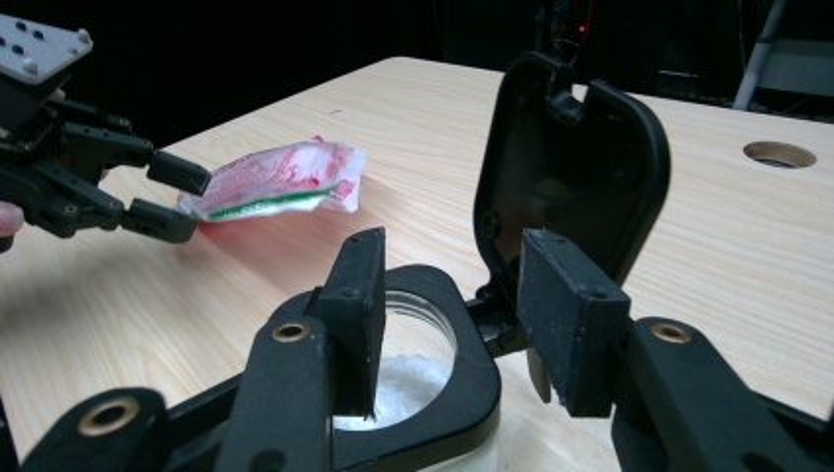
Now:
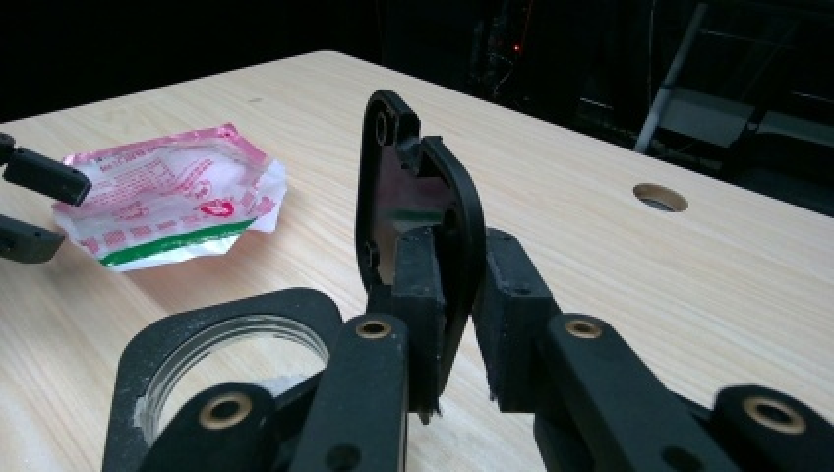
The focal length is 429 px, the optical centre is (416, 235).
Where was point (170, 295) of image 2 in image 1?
[285, 292]
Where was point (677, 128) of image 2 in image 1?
[782, 86]
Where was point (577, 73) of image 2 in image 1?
[653, 44]
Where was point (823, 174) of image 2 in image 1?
out of view
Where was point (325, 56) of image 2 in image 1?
[394, 62]
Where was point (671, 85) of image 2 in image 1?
[770, 38]
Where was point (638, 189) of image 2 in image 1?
[749, 149]
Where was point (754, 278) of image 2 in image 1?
out of view
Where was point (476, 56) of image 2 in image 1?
[540, 43]
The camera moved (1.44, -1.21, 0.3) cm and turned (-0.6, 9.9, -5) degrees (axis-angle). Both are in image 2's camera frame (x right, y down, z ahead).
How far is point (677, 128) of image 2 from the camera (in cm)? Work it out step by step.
Match in image 1: (782, 86)
Lens distortion: small
Corrected for the turn = (782, 86) rotated by (0.6, -9.9, 5) degrees = (680, 125)
Parallax in x = 680 - 677 = 3 px, too small to triangulate
Depth by eye: about 147.1 cm
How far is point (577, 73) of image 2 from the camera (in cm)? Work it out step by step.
Match in image 1: (653, 44)
Lens distortion: small
Corrected for the turn = (653, 44) rotated by (0.6, -9.9, 5) degrees = (579, 70)
Parallax in y = 70 - 73 = -3 px, too small to triangulate
Depth by eye: about 170.9 cm
